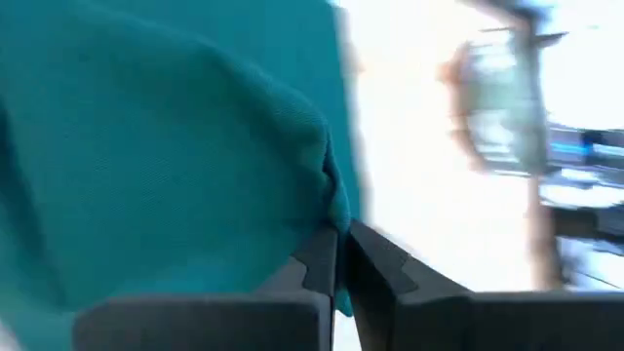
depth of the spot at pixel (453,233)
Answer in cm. 42 cm
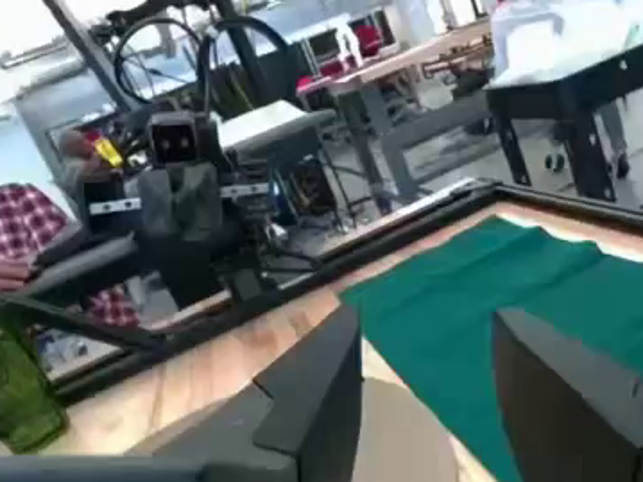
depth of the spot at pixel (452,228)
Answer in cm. 79 cm
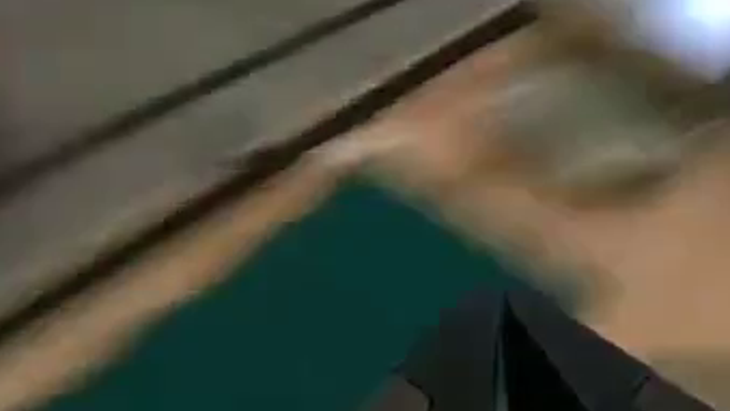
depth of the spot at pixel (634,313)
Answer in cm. 48 cm
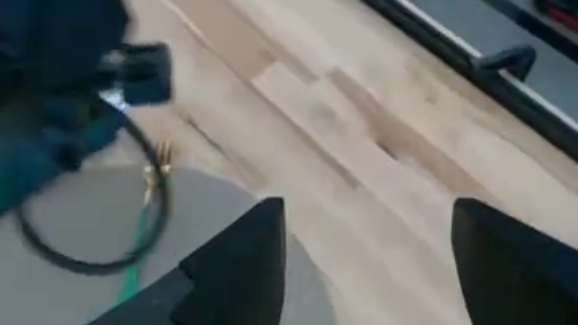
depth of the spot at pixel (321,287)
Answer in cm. 48 cm
